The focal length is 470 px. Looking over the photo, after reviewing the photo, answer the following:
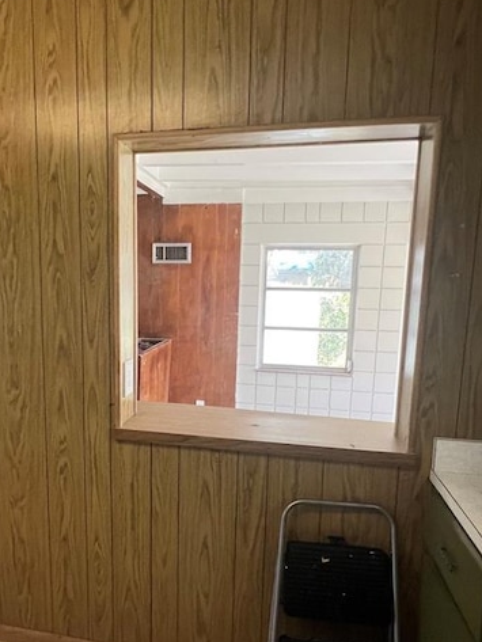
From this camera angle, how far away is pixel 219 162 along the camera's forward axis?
382 centimetres

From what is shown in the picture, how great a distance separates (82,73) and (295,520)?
5.40ft

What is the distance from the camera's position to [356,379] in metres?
4.80

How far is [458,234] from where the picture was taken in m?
1.45

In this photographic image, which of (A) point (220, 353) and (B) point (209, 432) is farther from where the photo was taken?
(A) point (220, 353)

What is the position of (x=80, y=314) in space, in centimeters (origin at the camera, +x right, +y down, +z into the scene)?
(-57, -2, 159)

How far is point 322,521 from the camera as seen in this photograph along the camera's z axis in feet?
5.18

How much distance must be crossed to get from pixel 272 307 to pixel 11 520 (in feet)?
11.5

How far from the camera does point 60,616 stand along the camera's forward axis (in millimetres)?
1688

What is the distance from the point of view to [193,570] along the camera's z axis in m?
1.62

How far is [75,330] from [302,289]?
11.3ft

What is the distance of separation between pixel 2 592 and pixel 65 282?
1.28 metres

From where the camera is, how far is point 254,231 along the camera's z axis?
4760 mm

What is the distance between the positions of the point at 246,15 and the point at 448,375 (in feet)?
4.05

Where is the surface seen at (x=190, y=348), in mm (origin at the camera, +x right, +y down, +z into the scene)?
(-557, 299, 4855)

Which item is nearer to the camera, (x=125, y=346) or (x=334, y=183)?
(x=125, y=346)

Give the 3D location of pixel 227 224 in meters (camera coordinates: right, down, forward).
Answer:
(-0.17, -0.95, 4.77)

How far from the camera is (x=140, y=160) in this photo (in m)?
3.54

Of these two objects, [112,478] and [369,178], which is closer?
[112,478]

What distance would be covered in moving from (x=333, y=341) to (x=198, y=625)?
3.48 metres

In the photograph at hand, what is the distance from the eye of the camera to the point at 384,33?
4.71ft
